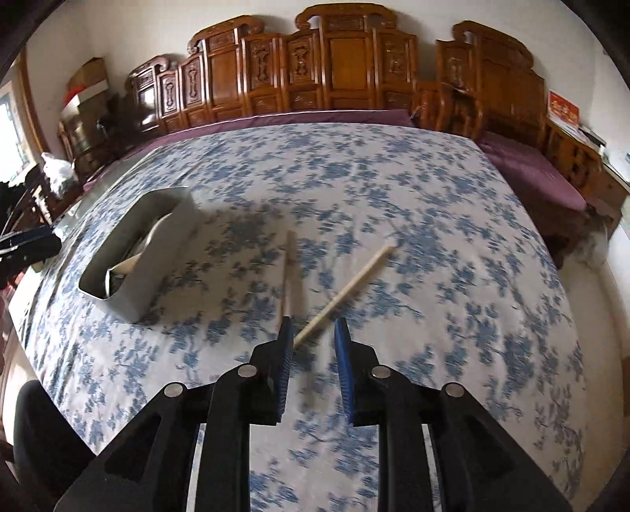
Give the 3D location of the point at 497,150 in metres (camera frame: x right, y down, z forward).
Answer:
(0.698, -0.437, 0.644)

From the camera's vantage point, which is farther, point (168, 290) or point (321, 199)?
point (321, 199)

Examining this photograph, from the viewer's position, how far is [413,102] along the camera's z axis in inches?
36.13

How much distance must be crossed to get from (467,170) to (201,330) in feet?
1.717

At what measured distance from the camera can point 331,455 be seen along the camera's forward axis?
145 millimetres

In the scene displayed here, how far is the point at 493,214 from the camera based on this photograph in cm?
30.1

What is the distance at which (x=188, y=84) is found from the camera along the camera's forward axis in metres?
1.064

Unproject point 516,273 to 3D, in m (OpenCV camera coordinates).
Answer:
(0.257, 0.010, 0.228)

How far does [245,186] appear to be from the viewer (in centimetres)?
39.6

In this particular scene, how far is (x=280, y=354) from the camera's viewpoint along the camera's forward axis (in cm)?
8.7

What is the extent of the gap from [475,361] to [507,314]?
0.244ft

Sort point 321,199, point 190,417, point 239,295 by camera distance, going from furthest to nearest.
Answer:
point 321,199, point 239,295, point 190,417

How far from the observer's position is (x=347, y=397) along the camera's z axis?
2.84 inches

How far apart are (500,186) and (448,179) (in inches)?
5.05

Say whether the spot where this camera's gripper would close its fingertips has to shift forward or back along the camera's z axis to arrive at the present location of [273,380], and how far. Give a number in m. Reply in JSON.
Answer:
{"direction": "back", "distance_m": 0.056}

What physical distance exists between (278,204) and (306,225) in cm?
6.8

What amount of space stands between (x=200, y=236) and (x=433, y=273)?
1.017 feet

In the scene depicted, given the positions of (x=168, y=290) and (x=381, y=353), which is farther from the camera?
(x=168, y=290)

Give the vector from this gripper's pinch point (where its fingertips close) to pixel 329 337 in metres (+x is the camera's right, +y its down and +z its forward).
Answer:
(0.013, 0.028, 0.083)

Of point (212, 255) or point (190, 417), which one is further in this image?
point (212, 255)

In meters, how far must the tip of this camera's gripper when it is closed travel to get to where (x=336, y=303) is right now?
0.106

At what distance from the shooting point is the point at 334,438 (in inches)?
6.08

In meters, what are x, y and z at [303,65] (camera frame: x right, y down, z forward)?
(-0.053, -1.038, 0.936)

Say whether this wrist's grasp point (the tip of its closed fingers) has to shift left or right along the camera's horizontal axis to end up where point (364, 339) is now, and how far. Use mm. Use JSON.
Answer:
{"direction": "right", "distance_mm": 45}

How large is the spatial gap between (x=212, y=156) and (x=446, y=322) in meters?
0.588

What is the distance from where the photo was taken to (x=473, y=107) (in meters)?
0.528

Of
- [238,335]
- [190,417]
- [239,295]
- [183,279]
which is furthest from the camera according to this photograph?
[183,279]
